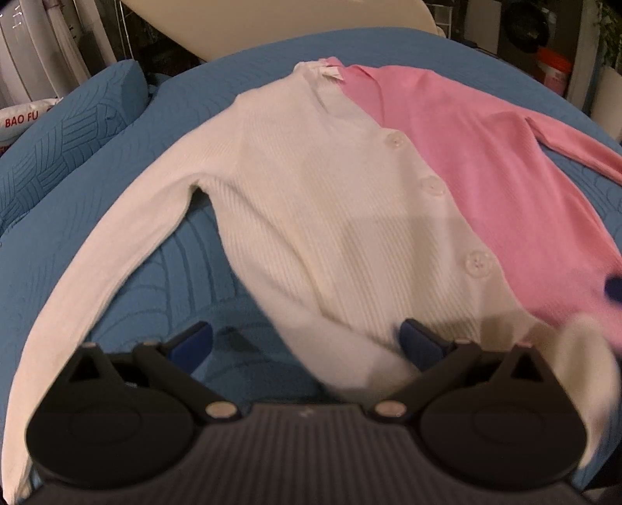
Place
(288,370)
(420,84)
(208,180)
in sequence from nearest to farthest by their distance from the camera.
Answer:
(288,370), (208,180), (420,84)

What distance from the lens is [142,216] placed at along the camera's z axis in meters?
0.225

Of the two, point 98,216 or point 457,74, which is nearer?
point 98,216

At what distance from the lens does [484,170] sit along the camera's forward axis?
0.204 m

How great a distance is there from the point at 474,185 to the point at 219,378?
224 millimetres

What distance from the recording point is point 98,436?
1.68 inches

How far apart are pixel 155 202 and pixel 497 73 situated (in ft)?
1.936

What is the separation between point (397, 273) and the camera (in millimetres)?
154

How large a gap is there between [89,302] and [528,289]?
12.56 inches

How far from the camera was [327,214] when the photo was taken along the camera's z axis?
179 mm

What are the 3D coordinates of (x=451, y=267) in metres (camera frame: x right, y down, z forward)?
(0.079, 0.005, 0.148)

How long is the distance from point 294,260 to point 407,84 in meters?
0.298

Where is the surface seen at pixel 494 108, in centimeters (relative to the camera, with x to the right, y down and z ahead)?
(22.2, -17.8, 26.2)

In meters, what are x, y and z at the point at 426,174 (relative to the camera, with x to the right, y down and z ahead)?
(0.080, -0.057, 0.182)

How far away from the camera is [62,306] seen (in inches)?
7.30

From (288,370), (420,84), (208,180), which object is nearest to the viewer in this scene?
(288,370)

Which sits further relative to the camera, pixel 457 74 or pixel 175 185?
pixel 457 74

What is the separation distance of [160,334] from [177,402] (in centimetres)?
12.5

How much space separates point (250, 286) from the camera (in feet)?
0.531

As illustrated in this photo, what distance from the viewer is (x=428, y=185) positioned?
0.580 ft

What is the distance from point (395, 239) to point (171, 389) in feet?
0.456

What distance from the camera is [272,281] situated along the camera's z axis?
0.522 ft

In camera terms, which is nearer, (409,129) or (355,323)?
(355,323)
